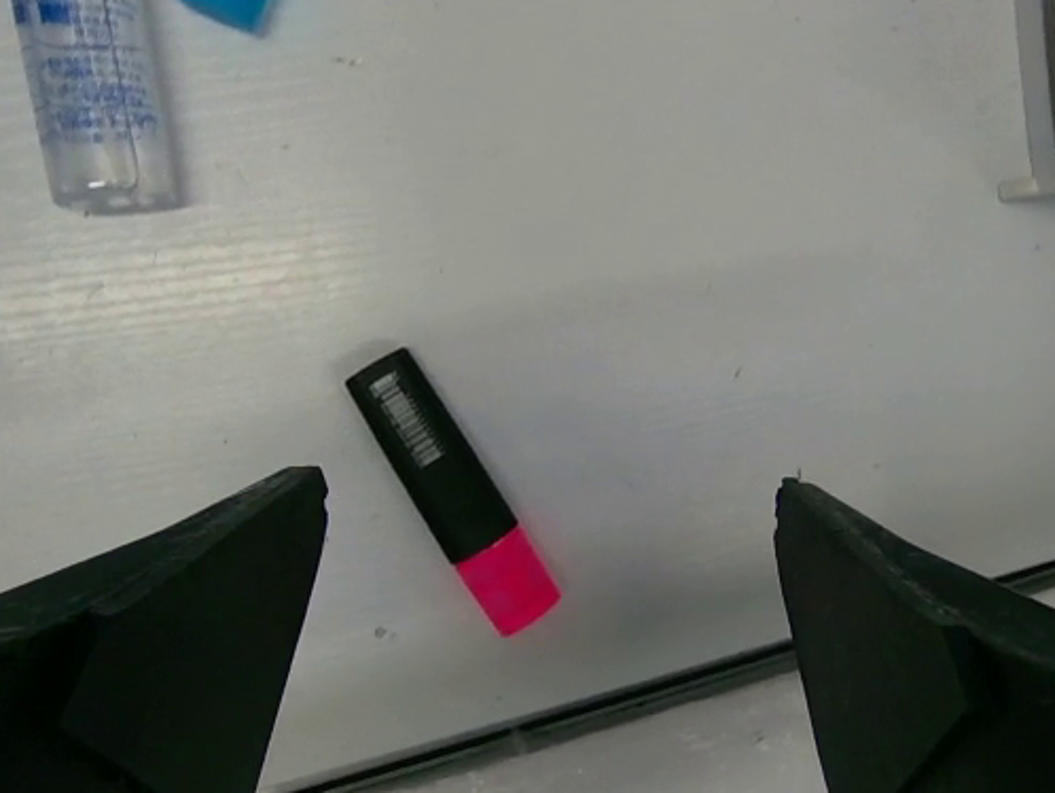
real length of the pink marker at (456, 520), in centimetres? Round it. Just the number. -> 10
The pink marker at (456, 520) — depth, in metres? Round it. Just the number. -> 0.28
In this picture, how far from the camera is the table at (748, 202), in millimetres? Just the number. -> 312
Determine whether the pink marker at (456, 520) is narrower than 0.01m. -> nope
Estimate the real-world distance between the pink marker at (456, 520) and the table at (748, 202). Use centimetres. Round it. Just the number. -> 16
